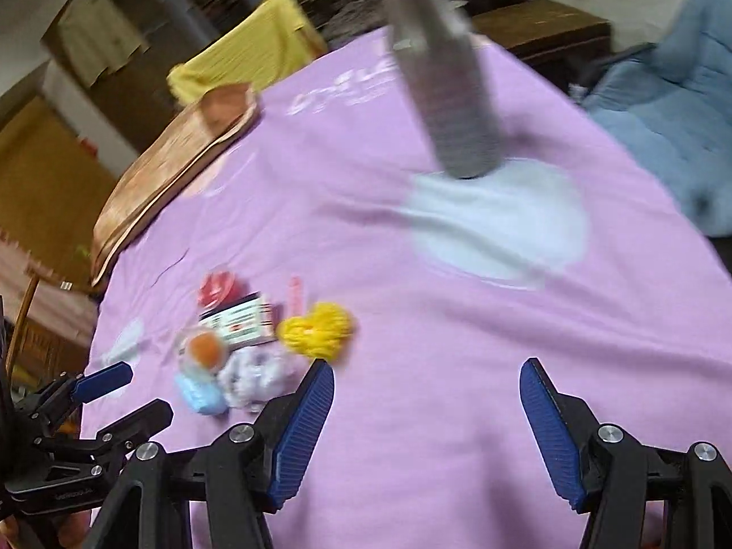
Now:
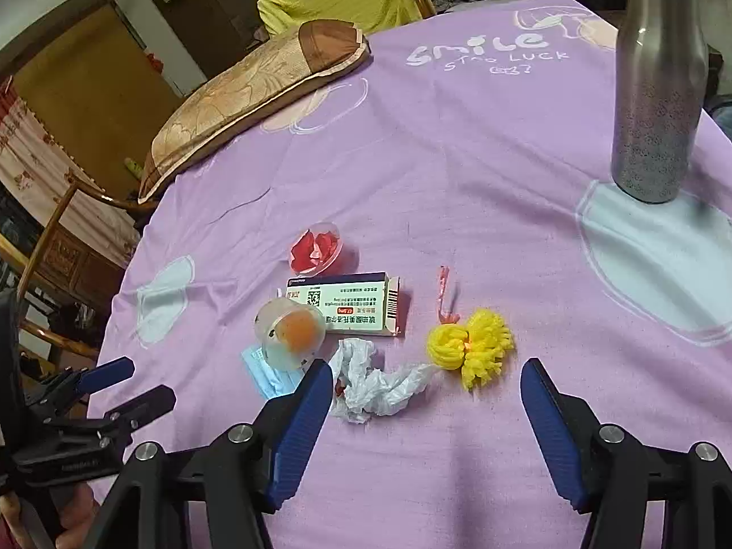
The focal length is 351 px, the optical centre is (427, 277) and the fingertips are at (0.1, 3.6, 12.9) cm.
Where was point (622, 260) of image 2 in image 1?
[441, 234]
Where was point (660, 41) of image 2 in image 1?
[423, 37]
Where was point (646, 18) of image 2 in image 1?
[402, 24]
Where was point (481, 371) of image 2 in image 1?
[320, 348]
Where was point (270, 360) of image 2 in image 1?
[192, 380]
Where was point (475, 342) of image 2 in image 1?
[315, 327]
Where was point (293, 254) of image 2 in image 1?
[201, 294]
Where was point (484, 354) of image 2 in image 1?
[320, 335]
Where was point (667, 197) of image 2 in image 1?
[484, 167]
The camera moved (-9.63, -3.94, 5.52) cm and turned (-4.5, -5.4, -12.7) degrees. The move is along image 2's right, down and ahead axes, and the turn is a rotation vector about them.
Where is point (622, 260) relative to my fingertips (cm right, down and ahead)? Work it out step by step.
In image 1: (441, 234)
Lens distortion: too large to triangulate
Estimated depth ≈ 23.3 cm
Right of the camera ≈ 14.6 cm
Down from the camera ≈ -1.3 cm
From the fingertips = (right, down, depth) - fingertips = (14.6, -1.3, 23.3) - (0.1, 3.6, 12.9) = (14.5, -4.9, 10.4) cm
Between the fingers? no
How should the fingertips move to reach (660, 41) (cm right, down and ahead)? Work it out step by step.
In image 1: (423, 37)
Lens distortion: too large to triangulate
Estimated depth ≈ 14.6 cm
Right of the camera ≈ 14.8 cm
Down from the camera ≈ -15.0 cm
From the fingertips = (right, down, depth) - fingertips = (14.8, -15.0, 14.6) - (0.1, 3.6, 12.9) = (14.7, -18.6, 1.7) cm
Between the fingers? no
